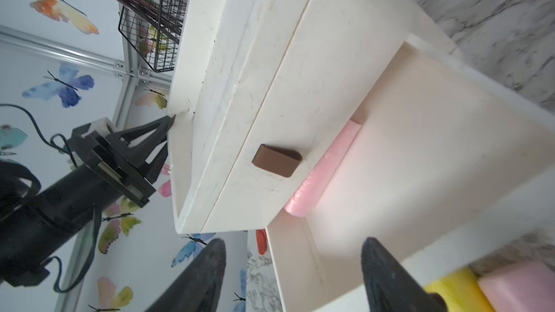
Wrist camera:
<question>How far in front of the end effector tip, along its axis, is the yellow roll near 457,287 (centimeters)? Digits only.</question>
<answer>4.6</answer>
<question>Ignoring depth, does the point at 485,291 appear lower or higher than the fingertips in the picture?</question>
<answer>lower</answer>
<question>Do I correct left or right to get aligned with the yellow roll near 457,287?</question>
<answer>right</answer>
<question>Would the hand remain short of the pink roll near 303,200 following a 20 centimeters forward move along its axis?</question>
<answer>no</answer>
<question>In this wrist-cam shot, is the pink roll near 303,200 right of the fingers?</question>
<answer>yes</answer>
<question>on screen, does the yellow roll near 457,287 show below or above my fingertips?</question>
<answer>below</answer>
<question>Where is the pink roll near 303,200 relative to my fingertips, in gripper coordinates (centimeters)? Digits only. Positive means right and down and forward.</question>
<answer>(1.8, 9.0, 12.7)</answer>
